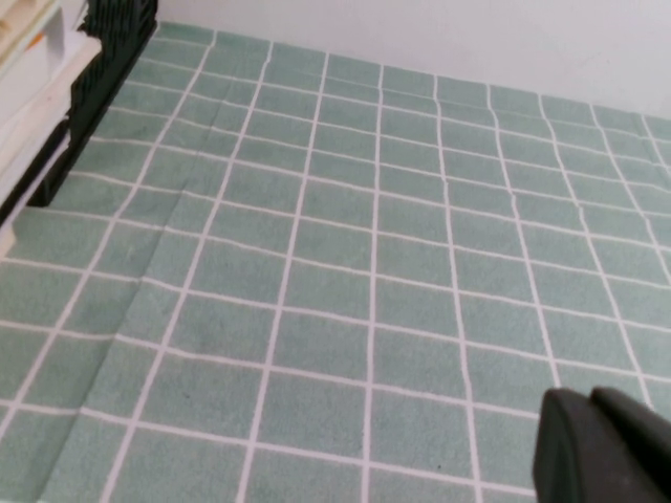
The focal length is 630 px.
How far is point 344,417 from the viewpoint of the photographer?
9.49 inches

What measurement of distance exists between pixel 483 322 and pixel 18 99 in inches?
8.24

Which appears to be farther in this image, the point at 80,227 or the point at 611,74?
the point at 611,74

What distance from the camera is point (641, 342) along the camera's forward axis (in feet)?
1.00

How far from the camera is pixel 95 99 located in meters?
0.34

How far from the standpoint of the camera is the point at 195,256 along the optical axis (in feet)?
0.94

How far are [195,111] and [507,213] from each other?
0.19 meters

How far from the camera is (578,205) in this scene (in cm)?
38.2

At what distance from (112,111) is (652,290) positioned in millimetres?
309

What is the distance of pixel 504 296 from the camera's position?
0.31m

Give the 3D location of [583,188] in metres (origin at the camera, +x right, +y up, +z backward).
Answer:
(0.160, 0.044, -0.397)

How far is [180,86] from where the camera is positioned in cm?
39.2

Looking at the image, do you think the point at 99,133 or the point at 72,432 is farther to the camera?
the point at 99,133

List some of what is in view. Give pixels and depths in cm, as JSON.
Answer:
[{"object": "worktop", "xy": [346, 263], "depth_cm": 30.5}]

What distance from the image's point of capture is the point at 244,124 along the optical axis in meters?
0.38

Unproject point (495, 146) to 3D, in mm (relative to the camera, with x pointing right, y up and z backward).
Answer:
(109, 73, -414)
